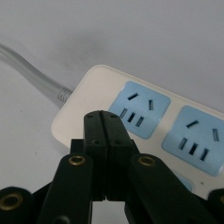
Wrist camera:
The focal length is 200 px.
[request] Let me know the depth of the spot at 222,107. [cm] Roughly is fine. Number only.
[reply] 17
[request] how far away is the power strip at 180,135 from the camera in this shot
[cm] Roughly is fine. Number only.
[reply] 14
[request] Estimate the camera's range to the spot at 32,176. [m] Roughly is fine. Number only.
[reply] 0.16
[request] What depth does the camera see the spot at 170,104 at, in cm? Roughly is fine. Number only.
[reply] 14
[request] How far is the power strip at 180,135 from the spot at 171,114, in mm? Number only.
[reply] 15
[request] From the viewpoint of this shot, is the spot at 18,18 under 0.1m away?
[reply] no
